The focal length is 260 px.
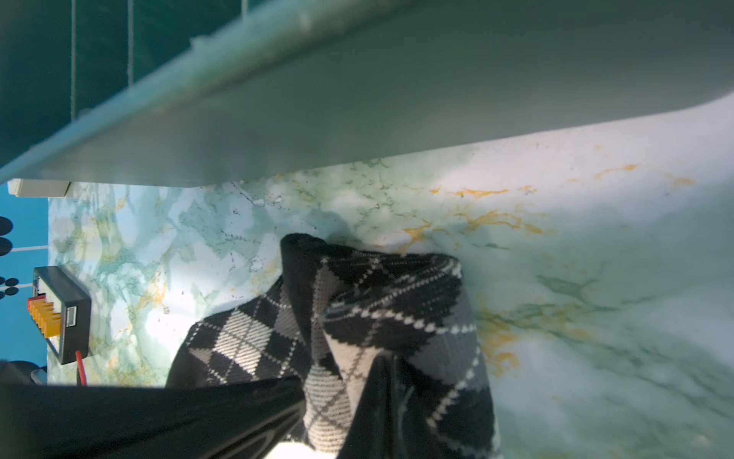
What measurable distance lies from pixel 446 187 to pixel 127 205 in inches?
12.36

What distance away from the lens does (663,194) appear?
7.5 centimetres

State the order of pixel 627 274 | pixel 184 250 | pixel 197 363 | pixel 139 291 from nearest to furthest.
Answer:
pixel 627 274 → pixel 197 363 → pixel 184 250 → pixel 139 291

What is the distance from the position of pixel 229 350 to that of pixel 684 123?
221 millimetres

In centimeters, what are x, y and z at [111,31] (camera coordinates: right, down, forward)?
(-13.1, -8.5, 12.1)

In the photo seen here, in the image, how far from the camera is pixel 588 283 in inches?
3.26

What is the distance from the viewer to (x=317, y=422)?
11.1cm

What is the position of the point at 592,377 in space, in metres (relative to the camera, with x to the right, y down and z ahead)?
(0.066, 0.047, 0.082)

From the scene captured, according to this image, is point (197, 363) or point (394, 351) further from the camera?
point (197, 363)

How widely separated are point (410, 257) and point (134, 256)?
283 millimetres

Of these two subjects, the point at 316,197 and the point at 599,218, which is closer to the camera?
the point at 599,218

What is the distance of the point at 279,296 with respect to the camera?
131 mm

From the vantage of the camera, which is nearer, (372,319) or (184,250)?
(372,319)

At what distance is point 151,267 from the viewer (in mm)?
224

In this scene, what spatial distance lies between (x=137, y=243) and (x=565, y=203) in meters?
0.33

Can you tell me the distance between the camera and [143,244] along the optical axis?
0.23 meters

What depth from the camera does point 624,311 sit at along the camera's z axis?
79 mm

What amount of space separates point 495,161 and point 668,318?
0.07m

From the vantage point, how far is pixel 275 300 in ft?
0.44

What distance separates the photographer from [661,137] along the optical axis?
0.07 meters

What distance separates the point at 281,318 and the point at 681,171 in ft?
0.53

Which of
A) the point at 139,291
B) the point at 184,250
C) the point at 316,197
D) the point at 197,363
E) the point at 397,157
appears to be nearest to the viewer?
the point at 397,157

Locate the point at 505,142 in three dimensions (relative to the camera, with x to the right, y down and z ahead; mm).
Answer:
(44, -28, 94)
